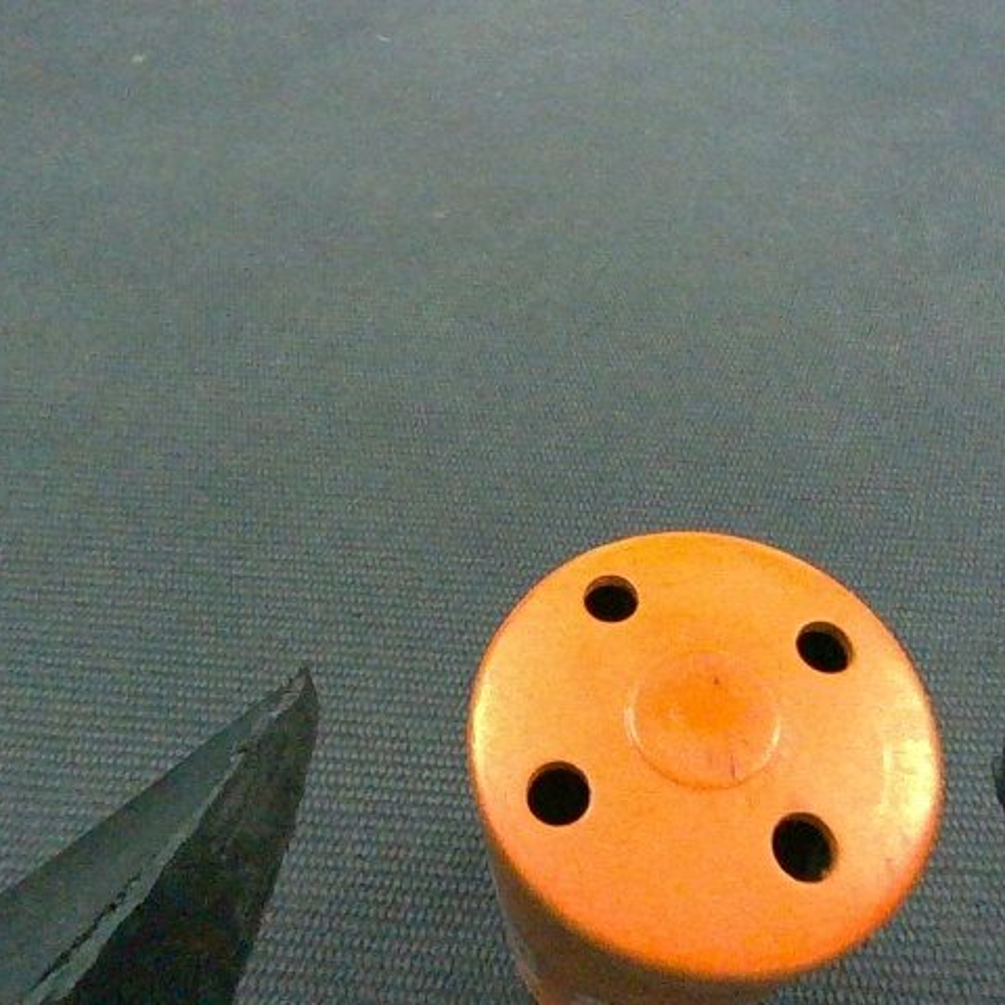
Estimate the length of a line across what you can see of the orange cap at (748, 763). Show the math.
Real span ~ 4.2 cm
Edge pixels: (472, 780), (938, 753)
Apparent span = sqrt((938 - 472)**2 + (780 - 753)**2) = 467 px
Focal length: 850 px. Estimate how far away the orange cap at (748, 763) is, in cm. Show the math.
Distance = focal length * real span / apparent span = 850 * 4.2 / 467 = 7.6 cm
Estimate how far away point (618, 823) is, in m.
0.07
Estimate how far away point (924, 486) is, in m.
0.20
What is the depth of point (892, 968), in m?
0.13
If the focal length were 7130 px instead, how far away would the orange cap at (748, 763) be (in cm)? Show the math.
Distance = focal length * real span / apparent span = 7130 * 4.2 / 467 = 64.1 cm
